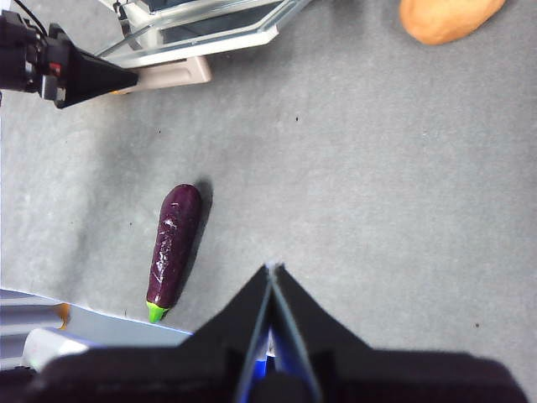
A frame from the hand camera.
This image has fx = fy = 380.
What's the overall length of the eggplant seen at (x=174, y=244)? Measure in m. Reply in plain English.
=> The real-world length of the eggplant seen at (x=174, y=244) comes to approximately 0.17 m.
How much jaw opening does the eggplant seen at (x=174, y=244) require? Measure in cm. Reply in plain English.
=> A grasp on the eggplant seen at (x=174, y=244) requires a jaw opening of about 4 cm.
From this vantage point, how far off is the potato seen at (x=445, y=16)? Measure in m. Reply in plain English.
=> From the viewpoint of this photo, the potato seen at (x=445, y=16) is 0.33 m away.
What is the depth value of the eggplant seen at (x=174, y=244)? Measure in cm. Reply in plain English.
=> From where the picture was taken, the eggplant seen at (x=174, y=244) is about 44 cm away.
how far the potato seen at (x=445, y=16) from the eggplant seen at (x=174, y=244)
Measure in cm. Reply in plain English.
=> As the crow flies, the potato seen at (x=445, y=16) to the eggplant seen at (x=174, y=244) is 35 cm.
